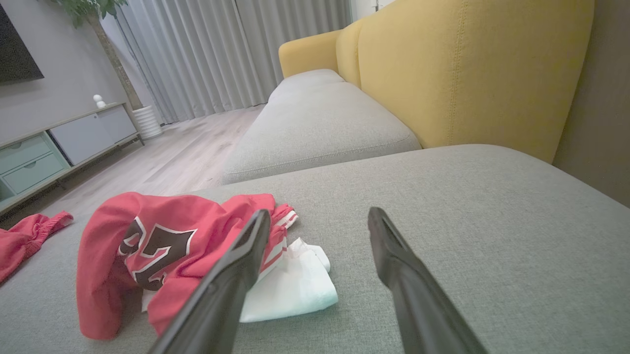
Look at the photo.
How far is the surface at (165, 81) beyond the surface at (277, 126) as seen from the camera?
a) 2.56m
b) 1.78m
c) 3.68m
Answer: a)
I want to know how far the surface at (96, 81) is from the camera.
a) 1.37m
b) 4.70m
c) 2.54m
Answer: c)
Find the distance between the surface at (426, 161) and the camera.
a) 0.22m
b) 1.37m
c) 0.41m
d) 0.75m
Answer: c)
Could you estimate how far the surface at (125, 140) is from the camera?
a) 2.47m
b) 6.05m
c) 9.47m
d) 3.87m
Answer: a)
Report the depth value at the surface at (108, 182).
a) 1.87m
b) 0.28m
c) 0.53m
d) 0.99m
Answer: a)
